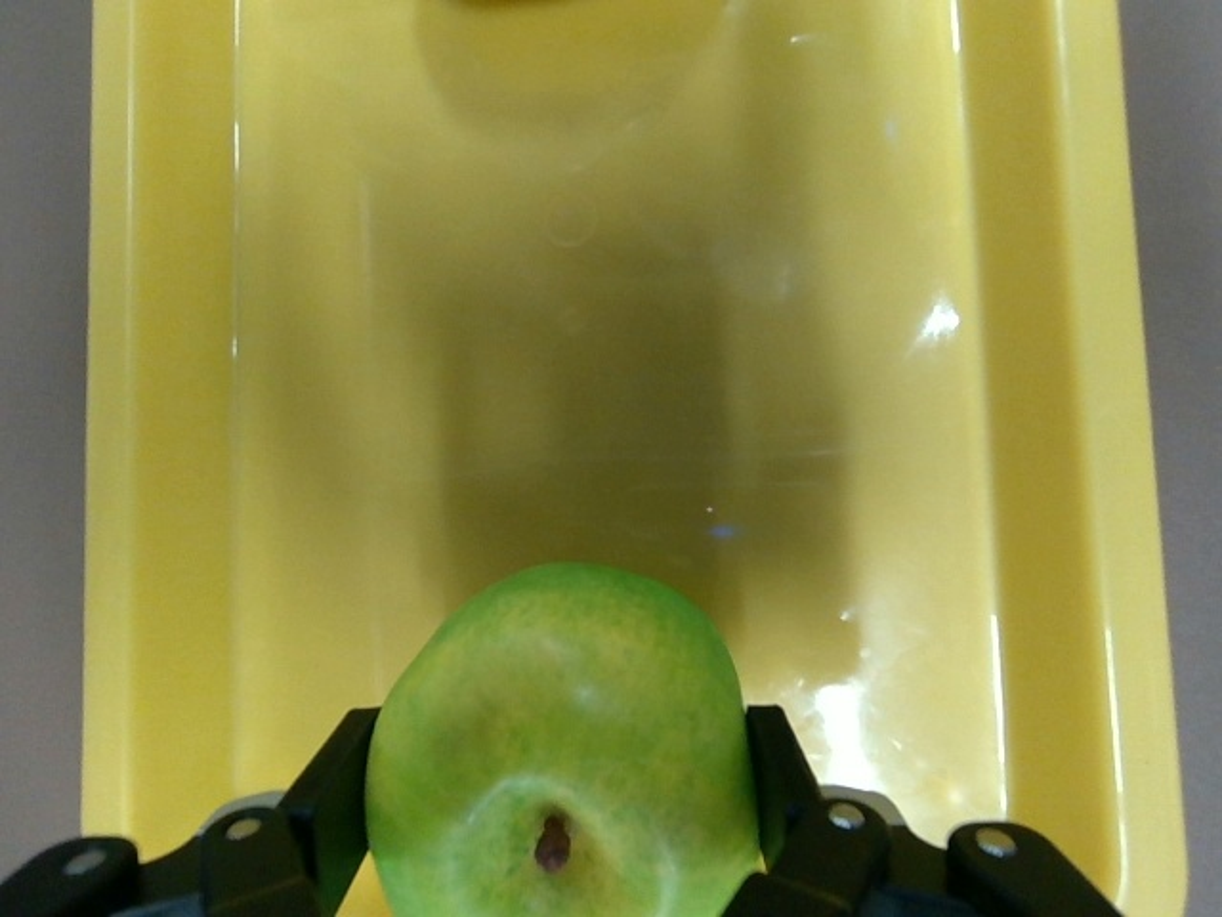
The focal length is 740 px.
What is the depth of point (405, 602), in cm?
21.2
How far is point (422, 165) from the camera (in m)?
0.219
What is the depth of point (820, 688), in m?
0.191
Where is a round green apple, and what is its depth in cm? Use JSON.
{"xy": [556, 753], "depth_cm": 12.4}
